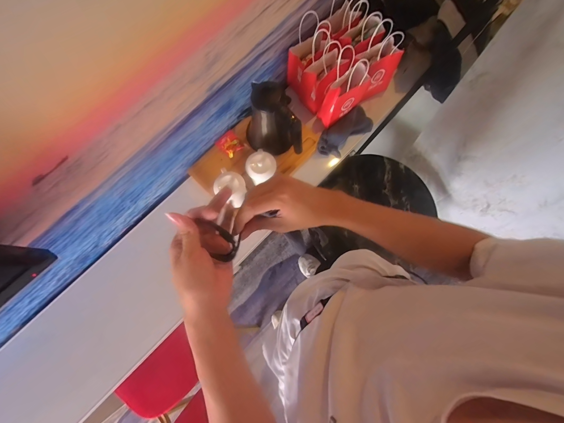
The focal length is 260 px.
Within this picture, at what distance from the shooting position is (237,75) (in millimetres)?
684

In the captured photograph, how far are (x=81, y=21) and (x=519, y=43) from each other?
0.83 metres

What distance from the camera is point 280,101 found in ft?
2.10

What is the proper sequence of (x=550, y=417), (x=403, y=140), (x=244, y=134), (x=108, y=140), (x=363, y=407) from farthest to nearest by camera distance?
(x=403, y=140) > (x=244, y=134) > (x=108, y=140) > (x=363, y=407) > (x=550, y=417)

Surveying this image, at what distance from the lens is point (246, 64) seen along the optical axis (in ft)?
2.23

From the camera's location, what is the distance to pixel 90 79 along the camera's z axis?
0.46m

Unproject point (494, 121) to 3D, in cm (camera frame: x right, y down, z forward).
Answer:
(58.3, -24.7, 72.5)

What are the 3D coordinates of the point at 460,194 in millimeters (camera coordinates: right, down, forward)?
(631, -60, 935)

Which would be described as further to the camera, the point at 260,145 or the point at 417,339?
the point at 260,145

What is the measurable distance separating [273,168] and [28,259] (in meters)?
0.52

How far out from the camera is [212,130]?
2.513 ft

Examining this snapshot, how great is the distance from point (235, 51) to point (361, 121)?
414mm

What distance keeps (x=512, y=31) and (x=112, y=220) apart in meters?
1.02

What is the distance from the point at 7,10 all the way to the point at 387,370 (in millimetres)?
665

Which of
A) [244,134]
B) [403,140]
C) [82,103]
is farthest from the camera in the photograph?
[403,140]

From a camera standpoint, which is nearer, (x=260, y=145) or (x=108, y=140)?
(x=108, y=140)

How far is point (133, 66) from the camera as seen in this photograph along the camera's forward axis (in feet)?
1.64

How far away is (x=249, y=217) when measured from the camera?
12.15 inches

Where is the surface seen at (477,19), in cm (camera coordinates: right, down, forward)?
(55.8, -54.6, 75.2)

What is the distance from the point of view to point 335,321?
0.37 metres

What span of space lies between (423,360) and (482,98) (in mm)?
747

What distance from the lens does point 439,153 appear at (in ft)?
3.06

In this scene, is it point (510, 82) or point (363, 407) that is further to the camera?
point (510, 82)
